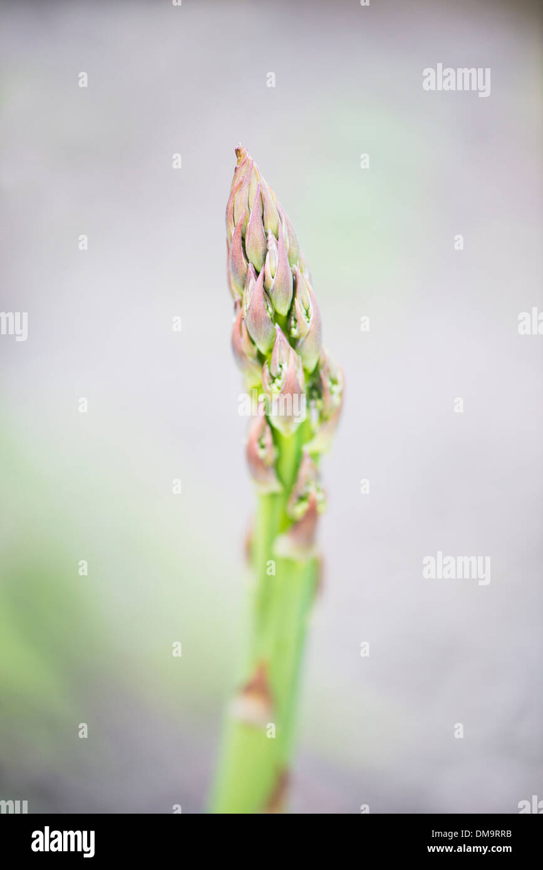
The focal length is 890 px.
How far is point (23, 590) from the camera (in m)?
0.164
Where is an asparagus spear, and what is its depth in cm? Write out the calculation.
Position in the image: (280, 480)
Endpoints: (254, 162), (270, 809)
Span in the image = sqrt((270 - 254)^2 + (809 - 162)^2) = 647 px
Real span ≈ 9.5 cm
Distance = focal length * real span / span in the image = 890 * 9.5 / 647 = 13.1 cm
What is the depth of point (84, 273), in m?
0.163
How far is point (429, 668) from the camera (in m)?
0.164
